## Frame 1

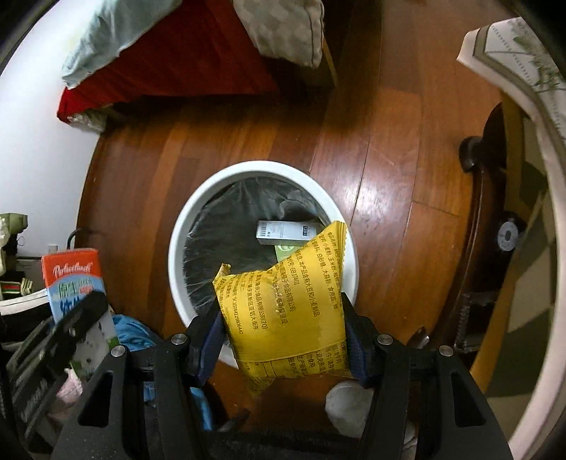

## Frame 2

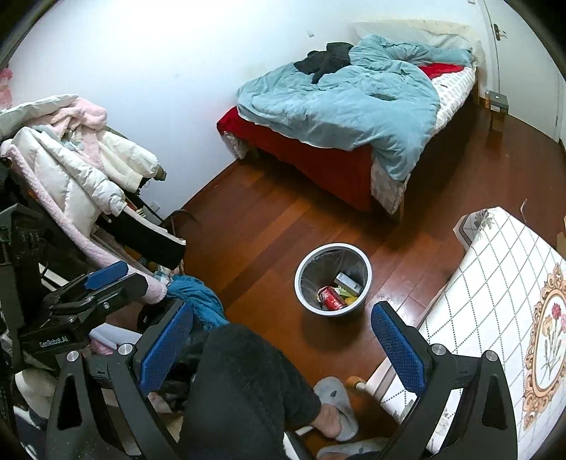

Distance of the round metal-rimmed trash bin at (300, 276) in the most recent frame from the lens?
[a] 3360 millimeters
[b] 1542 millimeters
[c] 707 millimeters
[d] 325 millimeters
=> [c]
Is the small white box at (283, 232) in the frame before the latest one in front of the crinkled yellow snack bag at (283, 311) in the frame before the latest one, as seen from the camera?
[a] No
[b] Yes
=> [a]
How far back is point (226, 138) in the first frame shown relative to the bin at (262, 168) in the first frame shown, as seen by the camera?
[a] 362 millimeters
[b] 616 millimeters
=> [a]
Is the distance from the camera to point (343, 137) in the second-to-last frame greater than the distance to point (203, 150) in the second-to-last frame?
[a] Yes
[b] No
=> [b]
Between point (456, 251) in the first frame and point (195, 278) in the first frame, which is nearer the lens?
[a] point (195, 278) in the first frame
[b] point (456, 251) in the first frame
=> [a]
